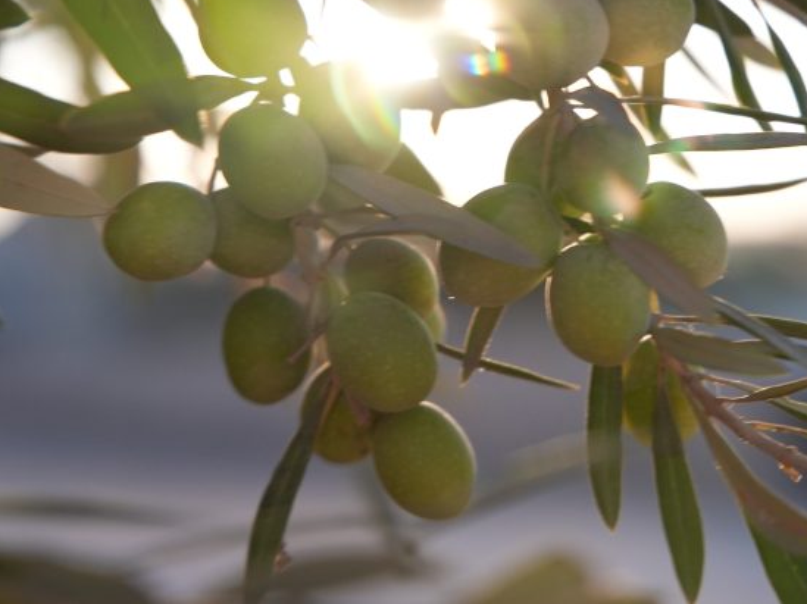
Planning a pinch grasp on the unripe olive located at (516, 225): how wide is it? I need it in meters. 0.017
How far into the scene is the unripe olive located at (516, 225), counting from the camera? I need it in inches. 13.7
